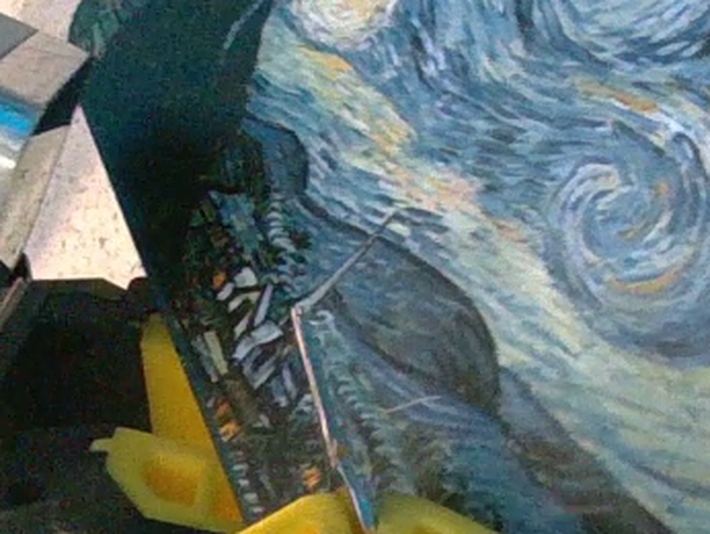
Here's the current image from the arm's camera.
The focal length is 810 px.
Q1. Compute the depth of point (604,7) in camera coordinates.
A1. About 94 mm from the camera.

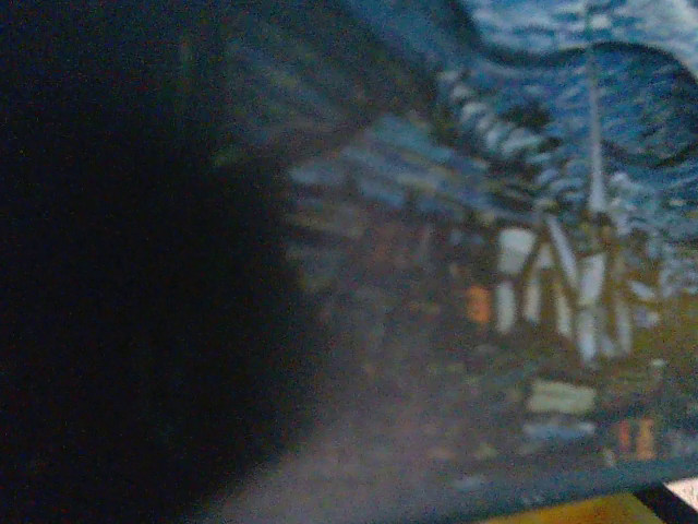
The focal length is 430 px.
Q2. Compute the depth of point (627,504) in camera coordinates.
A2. About 53 mm from the camera.

